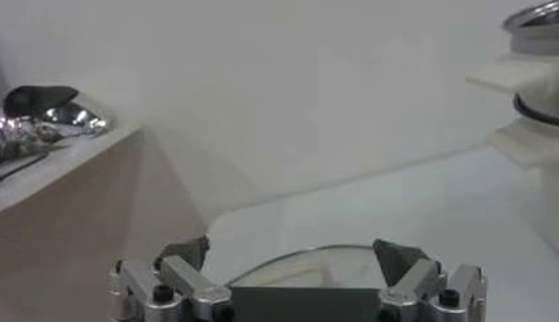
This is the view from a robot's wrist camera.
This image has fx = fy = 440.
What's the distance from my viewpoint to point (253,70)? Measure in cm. Approximately 71.6 cm.
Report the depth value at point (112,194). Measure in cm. I'd estimate 82.6 cm.
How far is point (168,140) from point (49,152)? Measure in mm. ~191 mm
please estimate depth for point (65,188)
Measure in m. Around 0.832 m.
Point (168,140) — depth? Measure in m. Its depth is about 0.777 m.
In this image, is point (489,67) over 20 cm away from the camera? yep
